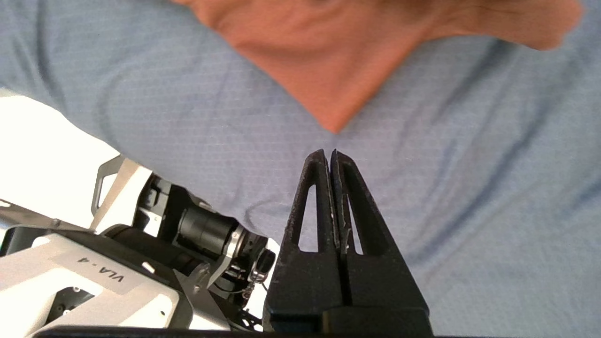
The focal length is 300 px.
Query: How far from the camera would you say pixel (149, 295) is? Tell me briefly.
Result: The distance from the camera to pixel (149, 295) is 369 mm.
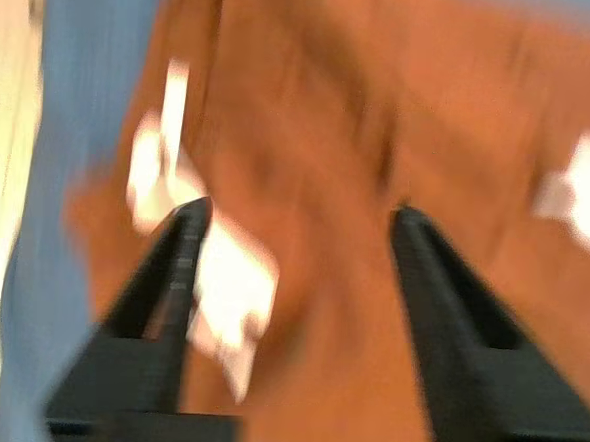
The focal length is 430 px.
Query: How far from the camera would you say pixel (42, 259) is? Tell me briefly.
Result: The distance from the camera to pixel (42, 259) is 255 mm.
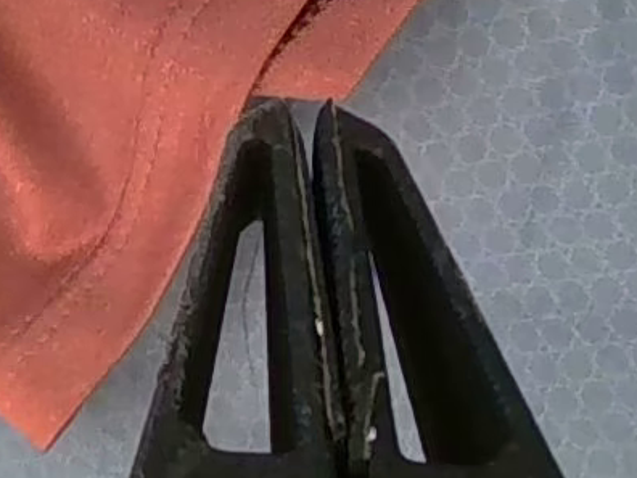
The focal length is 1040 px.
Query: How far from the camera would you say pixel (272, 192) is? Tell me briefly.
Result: The distance from the camera to pixel (272, 192) is 110 mm.
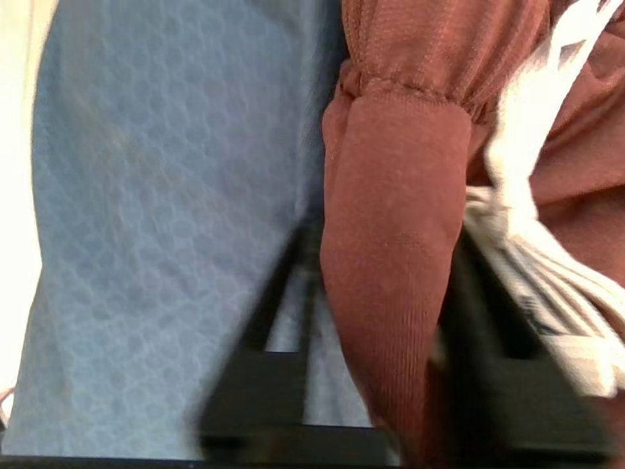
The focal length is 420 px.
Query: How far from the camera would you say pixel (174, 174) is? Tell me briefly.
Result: The distance from the camera to pixel (174, 174) is 130 mm.
